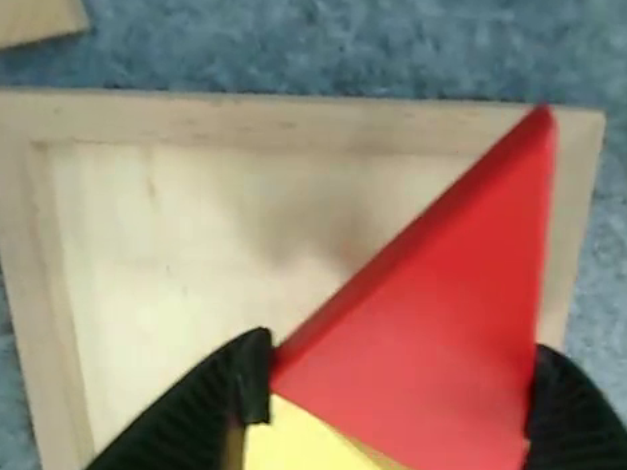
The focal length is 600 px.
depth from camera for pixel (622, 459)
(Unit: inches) About 3.3 in.
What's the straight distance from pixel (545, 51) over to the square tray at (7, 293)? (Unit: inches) About 5.1 in.
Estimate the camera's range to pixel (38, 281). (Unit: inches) About 5.3 in.
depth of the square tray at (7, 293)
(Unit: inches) About 5.6 in.
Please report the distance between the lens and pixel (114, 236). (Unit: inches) About 5.3 in.
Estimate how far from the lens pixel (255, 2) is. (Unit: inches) About 4.6 in.
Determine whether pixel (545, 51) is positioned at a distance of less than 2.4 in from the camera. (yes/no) No.
